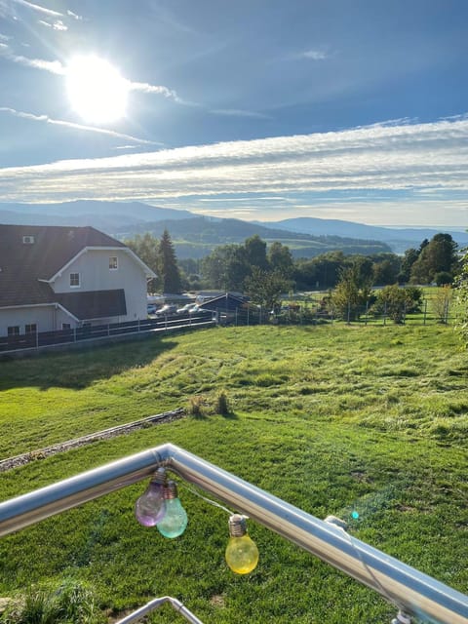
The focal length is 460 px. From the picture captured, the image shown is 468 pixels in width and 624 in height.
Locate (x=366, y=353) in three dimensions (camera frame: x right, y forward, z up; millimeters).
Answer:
(4459, 15430, -1399)

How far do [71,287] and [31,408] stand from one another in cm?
1338

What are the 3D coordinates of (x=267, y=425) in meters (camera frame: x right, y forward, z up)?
(0.64, 8.65, -2.15)

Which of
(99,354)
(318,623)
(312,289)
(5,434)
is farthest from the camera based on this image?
(312,289)

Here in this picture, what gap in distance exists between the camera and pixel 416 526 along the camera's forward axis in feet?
15.8

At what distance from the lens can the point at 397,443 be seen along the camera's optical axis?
24.5ft

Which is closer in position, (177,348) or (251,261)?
(177,348)

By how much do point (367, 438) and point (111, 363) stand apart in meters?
11.3

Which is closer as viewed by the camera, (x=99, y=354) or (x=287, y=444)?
(x=287, y=444)

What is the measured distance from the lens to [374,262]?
64.4 meters

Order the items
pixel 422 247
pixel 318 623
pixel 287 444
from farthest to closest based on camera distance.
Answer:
1. pixel 422 247
2. pixel 287 444
3. pixel 318 623

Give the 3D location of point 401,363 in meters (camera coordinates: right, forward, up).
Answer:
(4.95, 13.54, -1.52)

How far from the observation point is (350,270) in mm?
27656

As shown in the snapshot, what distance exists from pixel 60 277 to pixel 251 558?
23235 millimetres

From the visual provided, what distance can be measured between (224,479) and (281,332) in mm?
20521

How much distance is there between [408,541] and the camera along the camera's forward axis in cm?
457

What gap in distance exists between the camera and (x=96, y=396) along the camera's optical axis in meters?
12.2

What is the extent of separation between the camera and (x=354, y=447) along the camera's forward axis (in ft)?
23.6

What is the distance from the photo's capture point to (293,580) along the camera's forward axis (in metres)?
3.99

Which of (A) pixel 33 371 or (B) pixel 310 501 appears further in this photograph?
(A) pixel 33 371

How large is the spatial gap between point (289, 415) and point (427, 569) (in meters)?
5.59

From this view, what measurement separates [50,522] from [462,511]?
15.0 ft

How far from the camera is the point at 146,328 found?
23.7 meters
